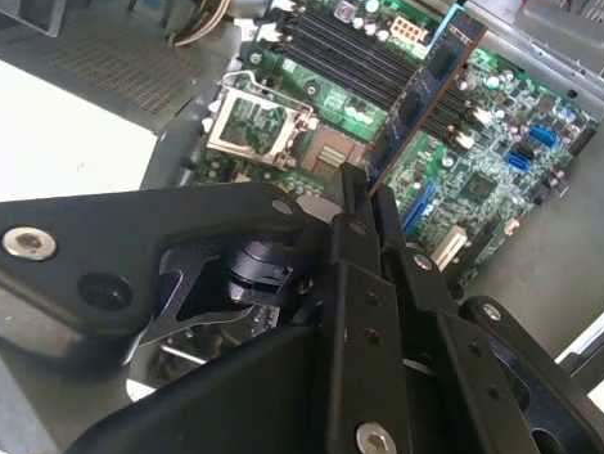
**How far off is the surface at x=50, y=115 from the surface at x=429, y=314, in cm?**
20.0 centimetres

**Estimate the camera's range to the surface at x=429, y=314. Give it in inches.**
3.8 inches

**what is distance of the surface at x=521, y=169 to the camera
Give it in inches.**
14.2 inches

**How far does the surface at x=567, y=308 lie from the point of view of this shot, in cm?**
30.8 centimetres

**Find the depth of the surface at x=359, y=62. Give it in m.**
0.336 metres

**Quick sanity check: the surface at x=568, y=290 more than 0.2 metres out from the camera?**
yes

